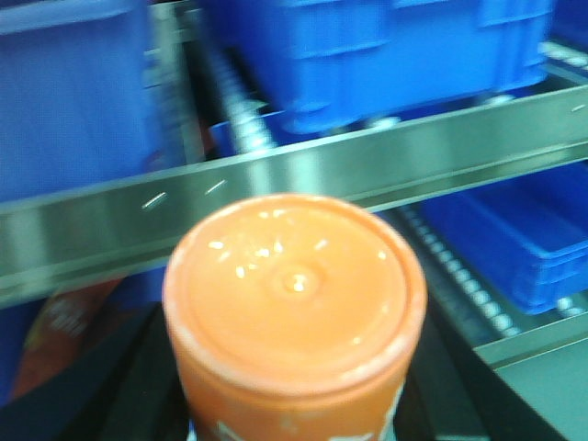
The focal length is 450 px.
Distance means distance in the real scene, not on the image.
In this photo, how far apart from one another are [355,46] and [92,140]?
279 mm

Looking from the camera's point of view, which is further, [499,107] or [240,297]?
[499,107]

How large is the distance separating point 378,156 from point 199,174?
188 mm

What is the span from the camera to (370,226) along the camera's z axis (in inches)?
3.70

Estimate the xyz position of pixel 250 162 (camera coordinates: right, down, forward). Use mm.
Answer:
(-30, -36, 431)

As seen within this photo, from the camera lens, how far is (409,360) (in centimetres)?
8.3

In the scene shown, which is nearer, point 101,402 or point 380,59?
point 101,402

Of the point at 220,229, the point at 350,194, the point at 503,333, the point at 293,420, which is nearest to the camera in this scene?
the point at 293,420

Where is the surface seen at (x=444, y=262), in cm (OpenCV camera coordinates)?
(37.7, 14.3, 106.1)

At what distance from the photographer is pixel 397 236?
0.302 ft

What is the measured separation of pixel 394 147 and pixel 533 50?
0.746 feet

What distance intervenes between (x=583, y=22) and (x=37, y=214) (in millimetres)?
738

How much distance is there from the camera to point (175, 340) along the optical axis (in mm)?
79

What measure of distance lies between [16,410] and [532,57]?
62.6 centimetres

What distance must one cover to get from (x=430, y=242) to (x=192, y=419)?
109.2cm

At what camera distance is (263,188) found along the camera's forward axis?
44.0 cm

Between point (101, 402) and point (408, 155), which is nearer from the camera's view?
point (101, 402)

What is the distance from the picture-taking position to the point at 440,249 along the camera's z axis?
3.567 ft

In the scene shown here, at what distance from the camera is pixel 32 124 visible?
379 millimetres

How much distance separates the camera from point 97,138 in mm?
403

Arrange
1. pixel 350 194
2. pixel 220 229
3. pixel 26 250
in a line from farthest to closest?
pixel 350 194 → pixel 26 250 → pixel 220 229

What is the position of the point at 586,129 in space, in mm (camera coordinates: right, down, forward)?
(337, -79, 507)

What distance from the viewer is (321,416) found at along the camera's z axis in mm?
72
